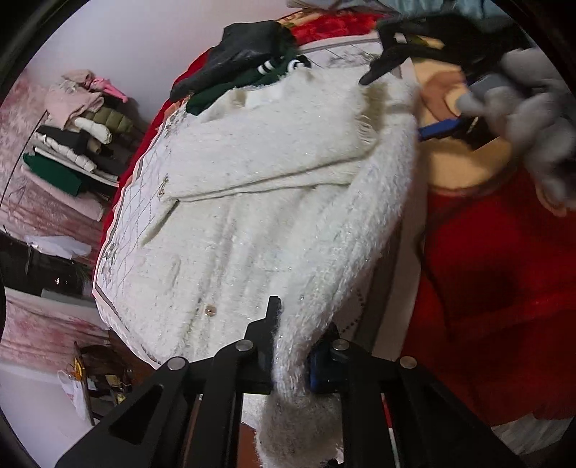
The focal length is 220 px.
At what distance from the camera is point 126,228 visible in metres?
0.477

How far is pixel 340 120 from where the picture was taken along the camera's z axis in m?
0.214

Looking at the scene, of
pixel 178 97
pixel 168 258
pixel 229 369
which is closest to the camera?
pixel 229 369

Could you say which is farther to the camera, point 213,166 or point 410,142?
point 213,166

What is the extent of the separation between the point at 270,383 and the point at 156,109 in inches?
80.42

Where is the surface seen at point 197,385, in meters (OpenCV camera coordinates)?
(-0.034, 0.052, 0.060)

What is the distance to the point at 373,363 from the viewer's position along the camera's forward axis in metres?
0.067

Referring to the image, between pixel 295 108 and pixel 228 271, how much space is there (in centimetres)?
23.5

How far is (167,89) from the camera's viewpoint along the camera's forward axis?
1.137m

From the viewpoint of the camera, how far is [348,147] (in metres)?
0.204

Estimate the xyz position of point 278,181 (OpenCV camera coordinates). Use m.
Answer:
(-0.017, -0.069, 0.248)

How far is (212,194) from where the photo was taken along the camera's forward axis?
1.015ft

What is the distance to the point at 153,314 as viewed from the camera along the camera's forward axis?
0.270m

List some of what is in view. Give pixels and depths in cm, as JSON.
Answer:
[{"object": "fluffy white cardigan", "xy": [259, 202], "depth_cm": 25.5}, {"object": "quilted white sheet", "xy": [133, 212], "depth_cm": 48.8}]

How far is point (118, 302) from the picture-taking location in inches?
14.20

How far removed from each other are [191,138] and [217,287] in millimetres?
322

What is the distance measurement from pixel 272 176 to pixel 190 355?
23.9 centimetres
